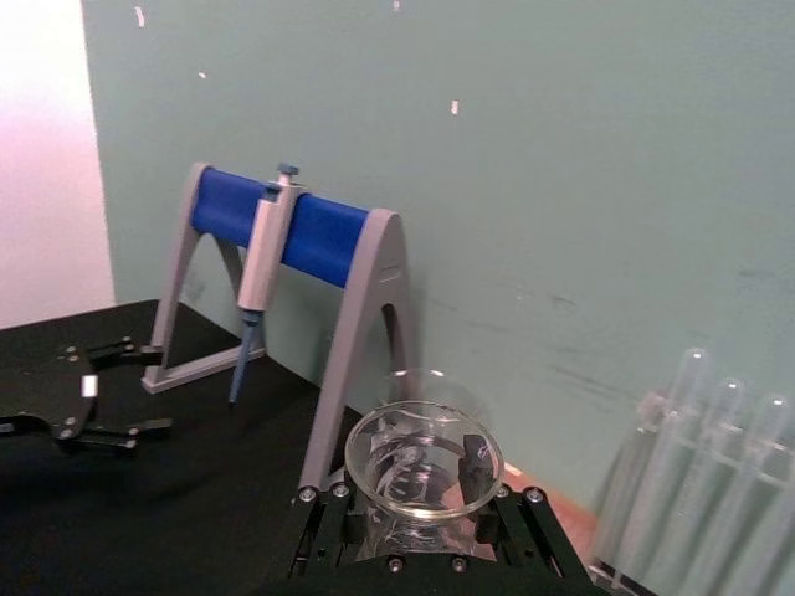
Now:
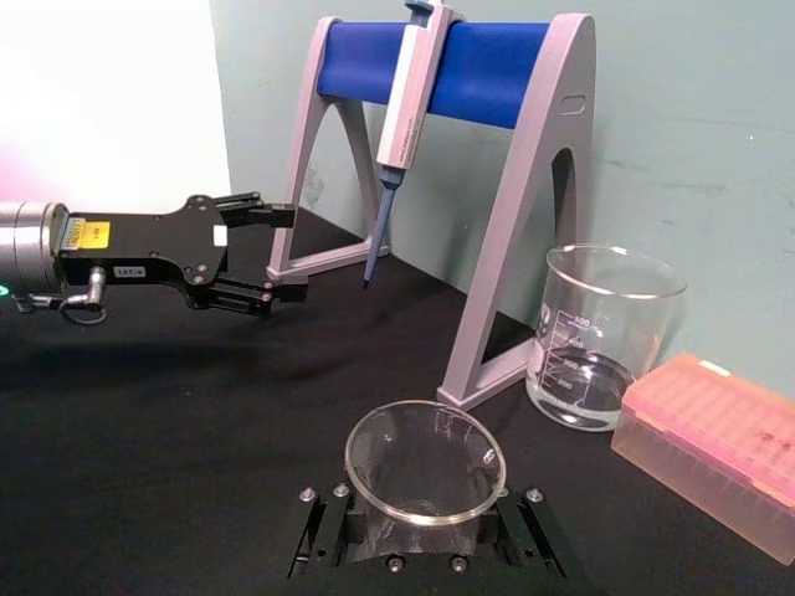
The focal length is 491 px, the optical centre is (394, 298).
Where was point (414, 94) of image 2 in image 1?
[268, 253]
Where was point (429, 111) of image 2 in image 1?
[282, 262]
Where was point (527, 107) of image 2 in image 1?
[353, 273]
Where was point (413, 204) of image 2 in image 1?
[284, 311]
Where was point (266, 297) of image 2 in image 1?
[131, 443]
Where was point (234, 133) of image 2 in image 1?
[115, 225]
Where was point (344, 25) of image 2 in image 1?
[216, 173]
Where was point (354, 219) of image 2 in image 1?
[232, 321]
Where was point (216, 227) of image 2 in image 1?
[86, 378]
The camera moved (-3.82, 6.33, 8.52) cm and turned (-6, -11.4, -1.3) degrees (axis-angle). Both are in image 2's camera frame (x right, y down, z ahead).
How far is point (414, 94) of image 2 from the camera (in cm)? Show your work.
Same point in image 1: (268, 253)
Lens distortion: small
With the camera's turn undone = (268, 253) rotated by (6, 11.4, 1.3) degrees = (369, 201)
Disparity in y = 201 - 94 = 107 px
Pixels from centre = 201 - 298 = -97 px
Depth = (focal length · move down - pixels from centre · move ahead) / disparity = (491 · 6.33 - (-97) · 8.52) / 107 = (3108.03 - (-826.44)) / 107 = 3934.47 / 107 = 36.8 cm
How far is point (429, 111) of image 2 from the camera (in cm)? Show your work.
Same point in image 1: (282, 262)
Lens distortion: small
With the camera's turn undone = (282, 262) rotated by (6, 11.4, 1.3) degrees = (382, 210)
Disparity in y = 210 - 111 = 99 px
Pixels from centre = 210 - 298 = -88 px
Depth = (focal length · move down - pixels from centre · move ahead) / disparity = (491 · 6.33 - (-88) · 8.52) / 99 = (3108.03 - (-749.76)) / 99 = 3857.79 / 99 = 39.0 cm
